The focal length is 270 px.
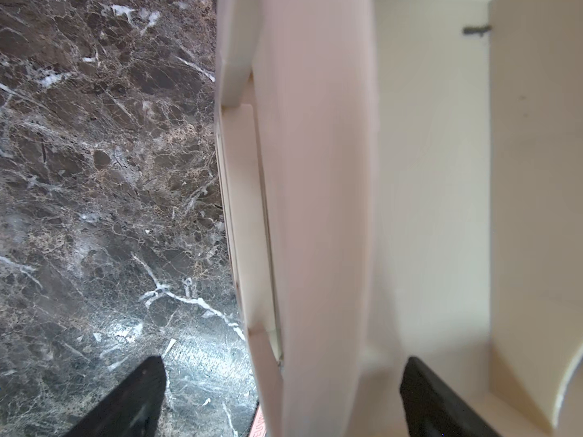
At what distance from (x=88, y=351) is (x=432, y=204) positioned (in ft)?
1.144

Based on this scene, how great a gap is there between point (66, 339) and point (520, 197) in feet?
1.245

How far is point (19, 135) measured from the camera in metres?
0.244

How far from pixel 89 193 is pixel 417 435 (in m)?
0.313

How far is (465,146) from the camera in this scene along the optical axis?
0.101 m

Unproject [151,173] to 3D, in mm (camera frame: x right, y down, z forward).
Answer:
(-148, -44, 278)

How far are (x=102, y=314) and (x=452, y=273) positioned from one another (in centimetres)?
32.3

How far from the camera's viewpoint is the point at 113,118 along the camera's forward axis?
0.264 metres

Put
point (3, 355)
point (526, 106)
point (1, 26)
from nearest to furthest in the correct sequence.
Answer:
1. point (526, 106)
2. point (1, 26)
3. point (3, 355)

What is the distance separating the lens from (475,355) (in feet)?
0.358

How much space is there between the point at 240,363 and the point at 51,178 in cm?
27.3

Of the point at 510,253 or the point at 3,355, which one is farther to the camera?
the point at 3,355

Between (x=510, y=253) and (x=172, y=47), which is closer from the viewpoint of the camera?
(x=510, y=253)

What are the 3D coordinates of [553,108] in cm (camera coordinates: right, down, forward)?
(8.0, -3.2, 8.7)

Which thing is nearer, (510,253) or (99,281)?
(510,253)

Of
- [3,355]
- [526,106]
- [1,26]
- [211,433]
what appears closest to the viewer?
[526,106]

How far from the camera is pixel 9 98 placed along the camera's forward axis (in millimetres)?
239

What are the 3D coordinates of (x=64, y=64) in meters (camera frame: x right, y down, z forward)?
(-0.216, -0.137, 0.248)

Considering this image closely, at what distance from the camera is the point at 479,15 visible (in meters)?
0.098

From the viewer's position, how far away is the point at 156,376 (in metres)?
0.087

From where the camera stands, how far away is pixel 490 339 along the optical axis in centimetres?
11.0

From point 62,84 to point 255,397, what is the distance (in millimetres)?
381

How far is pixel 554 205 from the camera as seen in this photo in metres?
0.089
